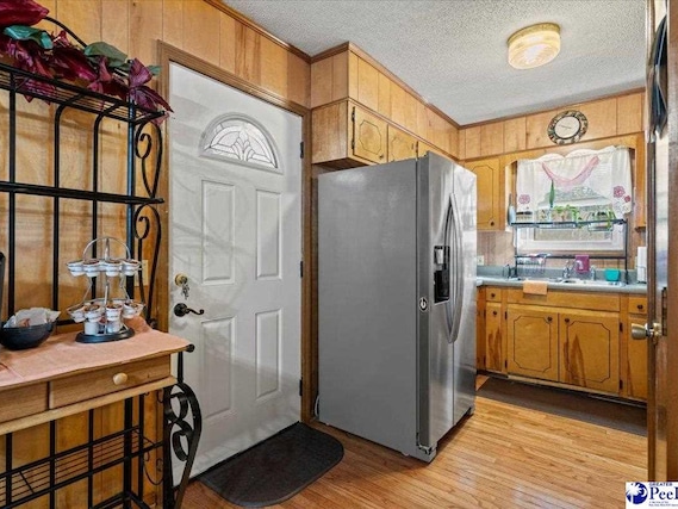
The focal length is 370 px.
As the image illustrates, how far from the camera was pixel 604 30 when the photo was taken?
2239 mm

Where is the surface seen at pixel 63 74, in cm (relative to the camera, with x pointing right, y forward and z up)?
(-98, 128, 64)

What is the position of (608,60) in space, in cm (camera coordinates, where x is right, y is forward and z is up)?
(182, 259, 132)

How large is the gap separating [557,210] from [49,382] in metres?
3.93

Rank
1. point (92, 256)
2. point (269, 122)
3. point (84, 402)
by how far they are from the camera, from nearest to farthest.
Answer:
point (84, 402)
point (92, 256)
point (269, 122)

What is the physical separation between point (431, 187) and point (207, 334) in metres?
1.44

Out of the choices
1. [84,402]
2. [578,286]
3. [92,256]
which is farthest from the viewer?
[578,286]

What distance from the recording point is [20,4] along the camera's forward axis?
3.55ft

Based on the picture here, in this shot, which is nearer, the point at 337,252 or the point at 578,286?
the point at 337,252

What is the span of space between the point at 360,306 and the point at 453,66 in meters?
1.80

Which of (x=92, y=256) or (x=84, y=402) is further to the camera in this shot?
(x=92, y=256)

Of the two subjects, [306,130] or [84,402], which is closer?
[84,402]

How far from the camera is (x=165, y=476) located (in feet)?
4.68

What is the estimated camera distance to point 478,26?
2.18 metres

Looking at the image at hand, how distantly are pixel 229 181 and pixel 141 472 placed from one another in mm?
1426

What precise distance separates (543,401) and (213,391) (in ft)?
8.24

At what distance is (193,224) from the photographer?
186cm

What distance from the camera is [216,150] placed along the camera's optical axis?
1974 mm

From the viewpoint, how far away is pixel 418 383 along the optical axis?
208cm

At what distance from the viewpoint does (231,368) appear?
2.05m

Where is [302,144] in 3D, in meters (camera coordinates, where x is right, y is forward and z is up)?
(-0.25, 2.47, 0.73)

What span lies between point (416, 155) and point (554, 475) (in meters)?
2.39

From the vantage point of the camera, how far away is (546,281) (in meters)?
3.27
